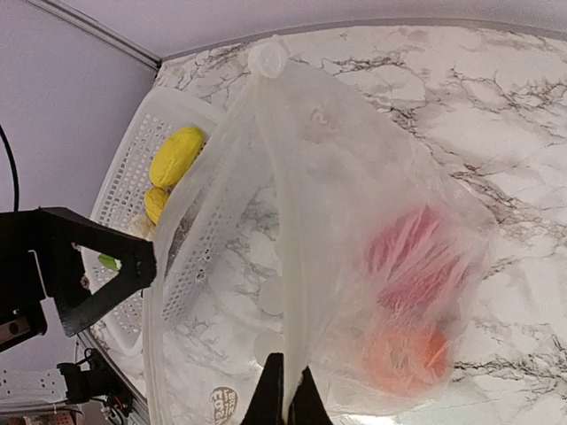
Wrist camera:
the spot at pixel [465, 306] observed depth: 10 inches
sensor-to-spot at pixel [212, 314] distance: 16 inches
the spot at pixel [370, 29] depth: 14 inches
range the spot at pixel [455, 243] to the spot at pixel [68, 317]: 12 inches
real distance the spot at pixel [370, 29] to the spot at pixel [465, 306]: 15 inches
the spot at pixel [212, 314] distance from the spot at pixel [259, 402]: 14 inches
